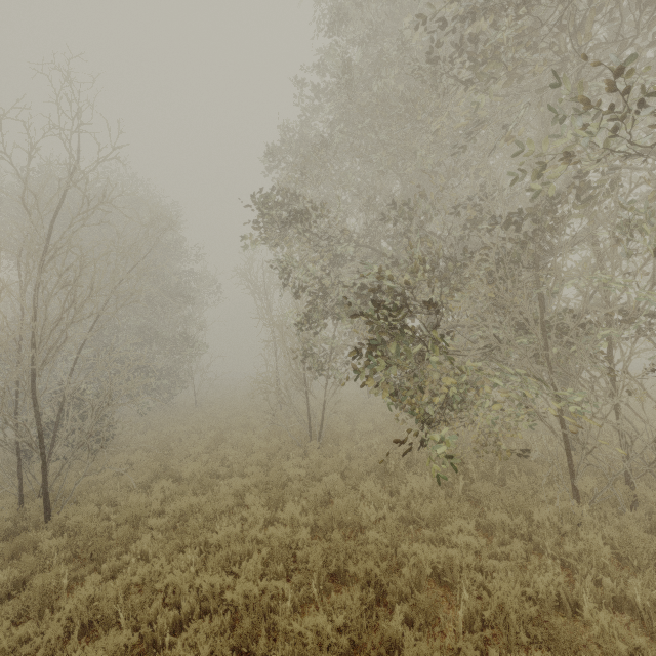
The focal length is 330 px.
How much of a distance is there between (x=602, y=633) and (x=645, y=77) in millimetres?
8621

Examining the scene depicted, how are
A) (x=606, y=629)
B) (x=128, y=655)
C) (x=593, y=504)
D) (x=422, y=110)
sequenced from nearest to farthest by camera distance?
(x=606, y=629), (x=128, y=655), (x=593, y=504), (x=422, y=110)

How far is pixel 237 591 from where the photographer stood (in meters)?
4.57

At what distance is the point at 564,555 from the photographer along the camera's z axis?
16.9 ft

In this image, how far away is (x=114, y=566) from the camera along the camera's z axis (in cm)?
601

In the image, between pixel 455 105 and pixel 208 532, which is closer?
pixel 208 532

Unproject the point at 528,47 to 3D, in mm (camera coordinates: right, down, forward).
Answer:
(3133, -4384, 5129)

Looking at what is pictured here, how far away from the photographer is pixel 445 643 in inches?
152

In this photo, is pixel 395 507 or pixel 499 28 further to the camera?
pixel 395 507

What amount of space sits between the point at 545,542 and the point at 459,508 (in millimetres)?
1335

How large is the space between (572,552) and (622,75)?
6073mm

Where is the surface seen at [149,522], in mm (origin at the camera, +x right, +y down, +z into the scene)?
(-3913, 4249, 7176)

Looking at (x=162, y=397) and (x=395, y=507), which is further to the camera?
(x=162, y=397)

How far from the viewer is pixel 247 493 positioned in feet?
24.7

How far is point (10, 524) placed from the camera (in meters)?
7.87

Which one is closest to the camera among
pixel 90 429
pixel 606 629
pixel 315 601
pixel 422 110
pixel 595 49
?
pixel 606 629

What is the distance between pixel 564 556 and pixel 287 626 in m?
4.38

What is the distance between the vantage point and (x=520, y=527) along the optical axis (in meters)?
5.79

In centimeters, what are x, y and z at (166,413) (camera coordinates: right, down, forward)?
(-1019, 540, 2070)

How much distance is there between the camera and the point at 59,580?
5.32 m

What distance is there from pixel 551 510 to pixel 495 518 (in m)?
0.99

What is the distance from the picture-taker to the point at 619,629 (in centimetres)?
351

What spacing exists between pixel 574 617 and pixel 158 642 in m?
5.48
